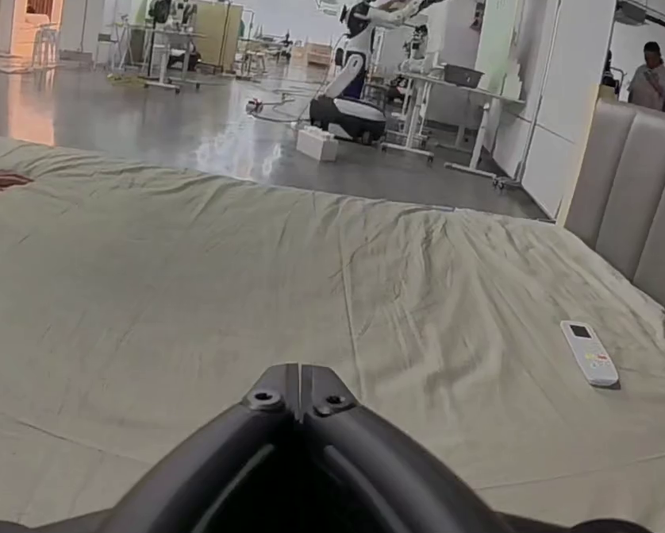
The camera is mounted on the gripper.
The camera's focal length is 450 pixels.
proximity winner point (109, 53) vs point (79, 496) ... point (79, 496)
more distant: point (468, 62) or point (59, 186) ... point (468, 62)
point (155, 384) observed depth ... 409 mm
